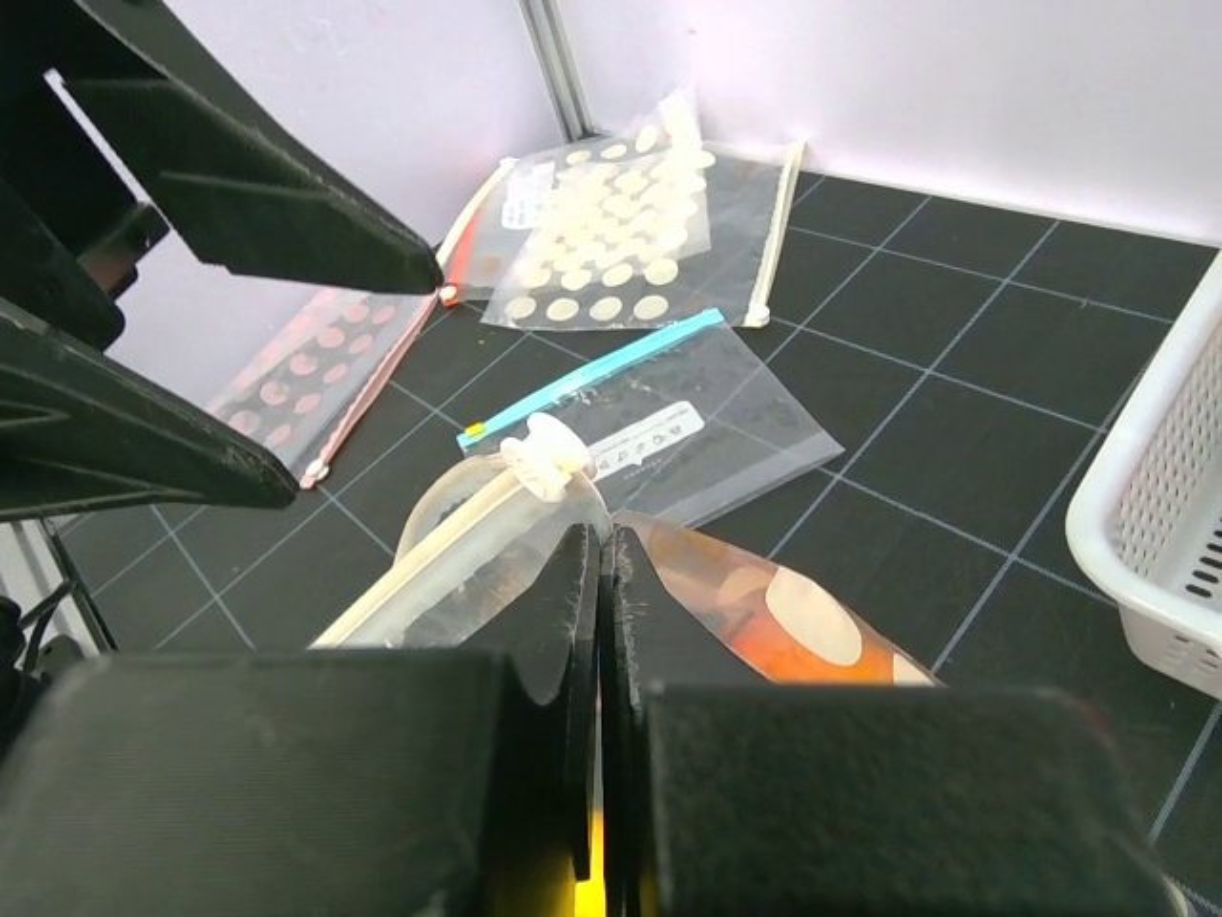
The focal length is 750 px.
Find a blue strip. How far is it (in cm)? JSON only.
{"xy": [663, 339], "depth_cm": 58.5}
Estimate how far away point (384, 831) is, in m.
0.03
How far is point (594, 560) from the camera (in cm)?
12.1
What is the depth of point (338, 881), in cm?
2.9
